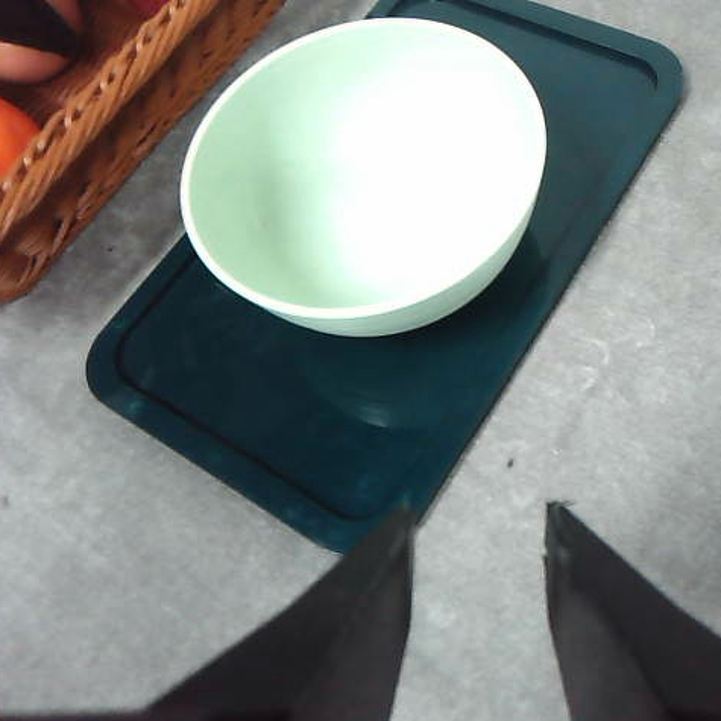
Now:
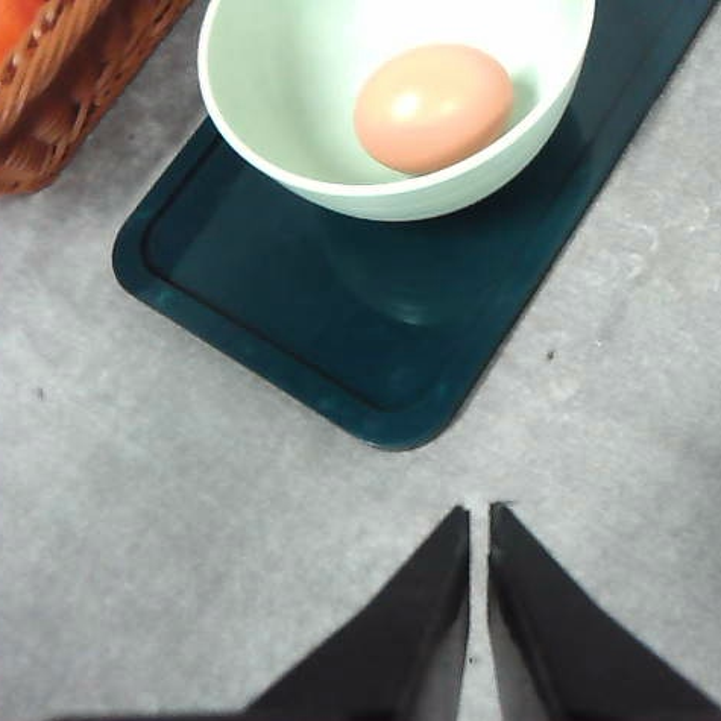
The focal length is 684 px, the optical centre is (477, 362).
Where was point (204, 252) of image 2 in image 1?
[177, 362]
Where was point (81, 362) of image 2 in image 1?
[48, 469]
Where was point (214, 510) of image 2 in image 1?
[176, 622]
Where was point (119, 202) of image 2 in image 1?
[95, 312]
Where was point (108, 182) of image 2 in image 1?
[85, 292]
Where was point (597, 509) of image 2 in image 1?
hidden
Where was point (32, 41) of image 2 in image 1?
[22, 168]
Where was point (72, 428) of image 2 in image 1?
[35, 537]
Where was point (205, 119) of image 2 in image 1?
[183, 236]
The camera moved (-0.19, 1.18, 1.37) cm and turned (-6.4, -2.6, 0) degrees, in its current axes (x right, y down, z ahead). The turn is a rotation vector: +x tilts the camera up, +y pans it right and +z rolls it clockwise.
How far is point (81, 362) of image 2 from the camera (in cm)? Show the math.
Match in image 1: (48, 469)
Lens distortion: small
With the camera's turn undone = (48, 469) rotated by (6.4, 2.6, 0) degrees = (94, 390)
Disparity in y = 390 − 362 = 28 px
Pixels from centre = 390 − 362 = 28 px
Depth = (focal length × move down − pixels from centre × move ahead) / disparity = (684 × 1.18 − 28 × 1.37) / 28 = (807.12 − 38.36) / 28 = 768.76 / 28 = 27.5 cm
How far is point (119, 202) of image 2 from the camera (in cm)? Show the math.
Match in image 1: (95, 312)
Lens distortion: small
With the camera's turn undone = (95, 312) rotated by (6.4, 2.6, 0) degrees = (130, 236)
Disparity in y = 236 − 202 = 34 px
Pixels from centre = 236 − 362 = -126 px
Depth = (focal length × move down − pixels from centre × move ahead) / disparity = (684 × 1.18 − (-126) × 1.37) / 34 = (807.12 − (-172.62)) / 34 = 979.74 / 34 = 28.8 cm
